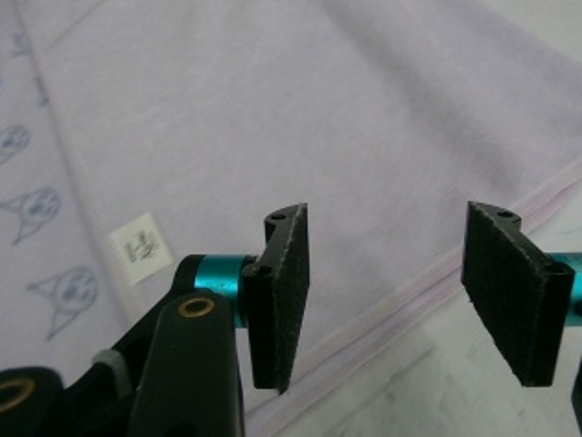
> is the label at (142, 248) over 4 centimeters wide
nope
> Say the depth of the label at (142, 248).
Around 17.3 centimeters.
